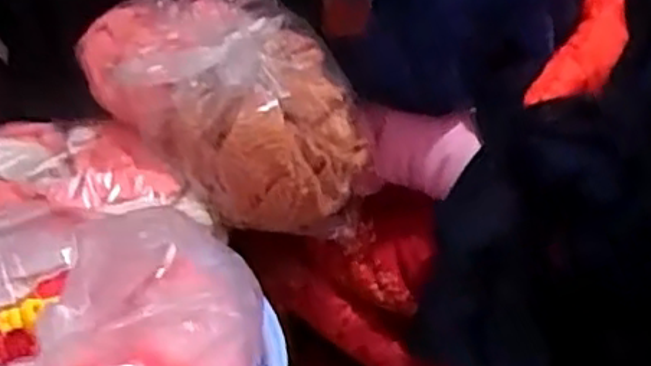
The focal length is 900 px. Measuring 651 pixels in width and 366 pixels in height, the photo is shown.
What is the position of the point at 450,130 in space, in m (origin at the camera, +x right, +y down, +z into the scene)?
(0.107, -0.045, 0.772)

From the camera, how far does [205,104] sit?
2.318ft

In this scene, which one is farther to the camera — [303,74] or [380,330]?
[380,330]

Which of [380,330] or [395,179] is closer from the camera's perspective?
[395,179]

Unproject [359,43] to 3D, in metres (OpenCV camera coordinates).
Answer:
(0.036, -0.147, 0.951)

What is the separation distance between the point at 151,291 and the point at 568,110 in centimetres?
35.9

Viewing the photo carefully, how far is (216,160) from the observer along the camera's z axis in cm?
73.5

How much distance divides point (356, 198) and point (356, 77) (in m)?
0.178

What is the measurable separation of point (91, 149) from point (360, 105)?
9.20 inches

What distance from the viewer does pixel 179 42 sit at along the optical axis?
0.717 metres

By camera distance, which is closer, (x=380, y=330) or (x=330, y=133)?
(x=330, y=133)

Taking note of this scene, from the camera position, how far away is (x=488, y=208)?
0.802 m

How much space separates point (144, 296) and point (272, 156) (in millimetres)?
193

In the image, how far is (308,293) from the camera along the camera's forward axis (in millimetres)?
896

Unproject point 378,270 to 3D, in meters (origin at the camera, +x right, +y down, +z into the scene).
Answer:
(0.051, 0.085, 0.873)

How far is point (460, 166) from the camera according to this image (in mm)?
791

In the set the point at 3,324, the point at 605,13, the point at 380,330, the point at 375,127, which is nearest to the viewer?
the point at 3,324

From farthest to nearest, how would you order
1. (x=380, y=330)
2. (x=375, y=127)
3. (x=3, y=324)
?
1. (x=380, y=330)
2. (x=375, y=127)
3. (x=3, y=324)

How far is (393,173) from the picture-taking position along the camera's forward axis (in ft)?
2.668

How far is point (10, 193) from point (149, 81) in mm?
143

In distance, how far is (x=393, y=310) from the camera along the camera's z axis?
2.889ft

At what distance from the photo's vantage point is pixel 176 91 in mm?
695

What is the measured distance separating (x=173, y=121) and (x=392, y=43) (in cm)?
33.4
